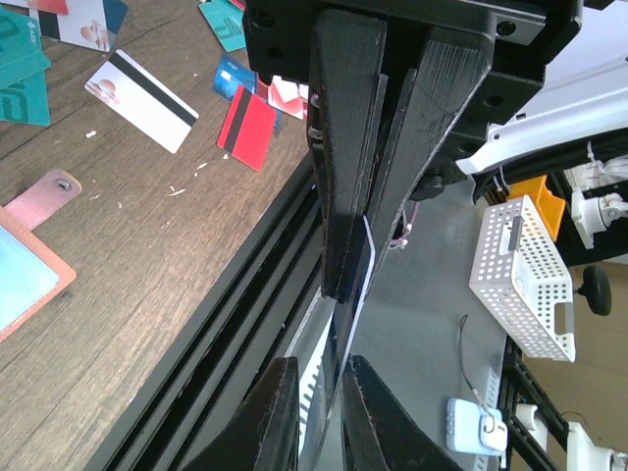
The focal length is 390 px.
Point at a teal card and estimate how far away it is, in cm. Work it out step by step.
Location: (23, 98)
Edges: (25, 78), (25, 123)
Apparent size = 123 − 78 = 45 px
Actual size ≈ 3.4 cm
Depth = focal length × actual size ÷ apparent size = 390 × 3.4 ÷ 45 = 29.5 cm
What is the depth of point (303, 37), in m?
0.12
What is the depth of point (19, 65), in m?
0.28
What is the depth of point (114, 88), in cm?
32.3
